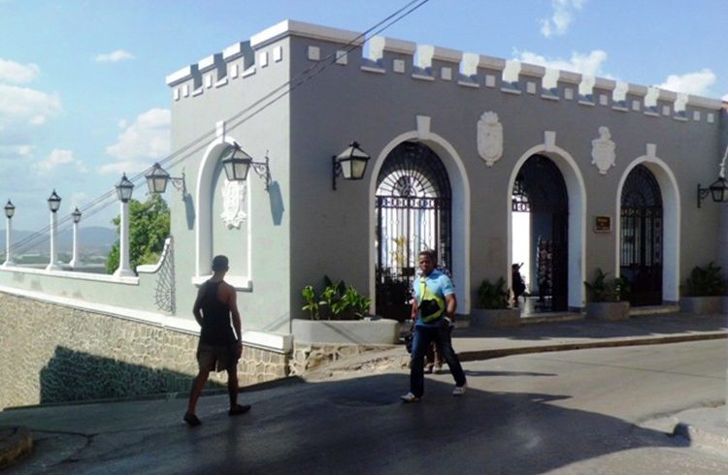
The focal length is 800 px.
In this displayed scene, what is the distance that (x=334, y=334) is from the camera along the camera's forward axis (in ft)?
39.7

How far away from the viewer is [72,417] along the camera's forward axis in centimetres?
1015

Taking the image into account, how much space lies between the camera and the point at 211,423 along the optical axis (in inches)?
333

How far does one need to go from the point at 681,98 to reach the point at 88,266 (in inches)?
862

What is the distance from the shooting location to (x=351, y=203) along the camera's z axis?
44.0 ft

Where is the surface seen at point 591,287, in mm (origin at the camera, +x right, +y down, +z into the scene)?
(4740, 1041, 16594)

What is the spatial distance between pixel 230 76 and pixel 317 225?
3553mm

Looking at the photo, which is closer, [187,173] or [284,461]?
[284,461]

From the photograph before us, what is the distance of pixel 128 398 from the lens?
1191 cm

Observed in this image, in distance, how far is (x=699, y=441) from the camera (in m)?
7.00

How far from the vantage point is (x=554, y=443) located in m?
6.91

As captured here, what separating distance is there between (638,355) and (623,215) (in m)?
6.10

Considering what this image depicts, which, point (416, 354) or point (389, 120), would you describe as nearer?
point (416, 354)

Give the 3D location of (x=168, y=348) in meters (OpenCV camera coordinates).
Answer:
(-3.92, 2.23, 15.98)

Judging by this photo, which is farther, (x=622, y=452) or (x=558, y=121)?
(x=558, y=121)

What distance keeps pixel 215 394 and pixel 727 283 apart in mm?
12964

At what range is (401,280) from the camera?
1454 cm

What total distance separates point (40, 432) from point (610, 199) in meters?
12.4

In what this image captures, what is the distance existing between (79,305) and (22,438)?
13342 mm

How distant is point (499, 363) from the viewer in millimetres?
11523

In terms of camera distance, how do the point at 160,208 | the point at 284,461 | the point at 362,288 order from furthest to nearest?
1. the point at 160,208
2. the point at 362,288
3. the point at 284,461

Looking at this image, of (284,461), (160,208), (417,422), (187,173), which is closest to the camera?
(284,461)

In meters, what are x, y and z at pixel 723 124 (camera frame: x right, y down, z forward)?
(8.67, -2.73, 19.22)
